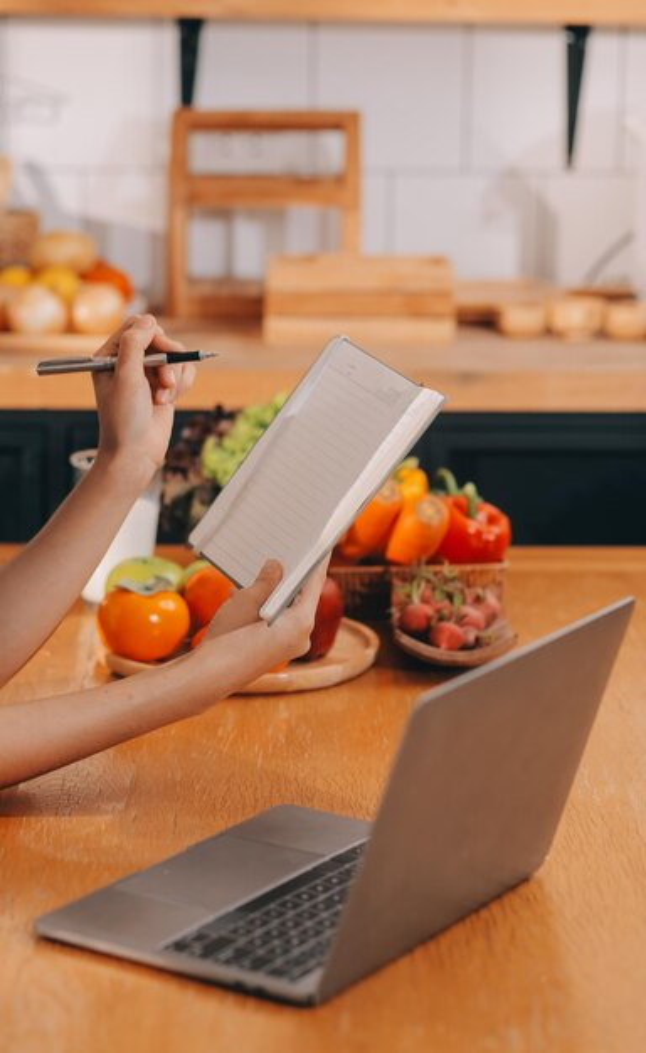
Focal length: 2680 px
- The laptop or the black pen at (111, 362): which one is nearer the camera?
- Closer: the laptop
- Give me the width of the black pen at (111, 362), please. Measure in centimeters.
- 1 cm wide.
- Measure the wooden storage box for me, longest side. Measure in centimeters.
- Probably 29 cm.
- Give me the range from the camera to the wooden storage box. Measure in centimeters.
- The camera is 411 cm from the wooden storage box.
